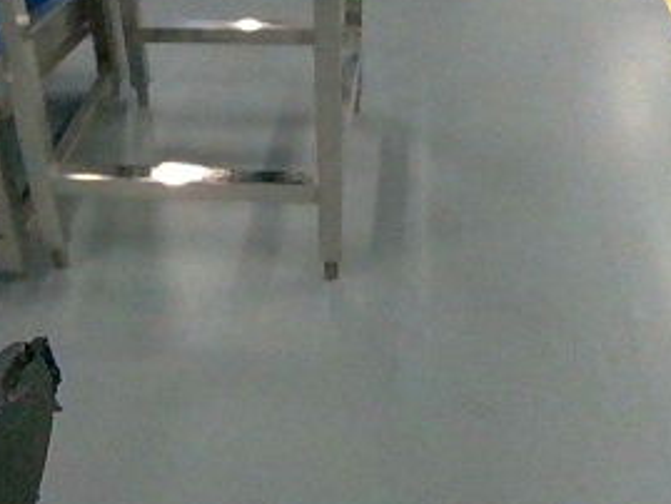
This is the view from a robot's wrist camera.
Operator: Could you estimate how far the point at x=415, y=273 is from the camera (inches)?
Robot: 67.4 inches.
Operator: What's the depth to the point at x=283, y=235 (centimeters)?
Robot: 179.8 centimeters.
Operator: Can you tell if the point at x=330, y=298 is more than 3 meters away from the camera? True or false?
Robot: False.
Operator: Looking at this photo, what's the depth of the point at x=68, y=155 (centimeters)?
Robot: 203.1 centimeters.
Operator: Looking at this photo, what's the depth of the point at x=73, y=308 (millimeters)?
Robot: 1653 millimeters.
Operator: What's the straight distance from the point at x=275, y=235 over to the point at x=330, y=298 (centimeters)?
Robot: 20.0 centimeters.
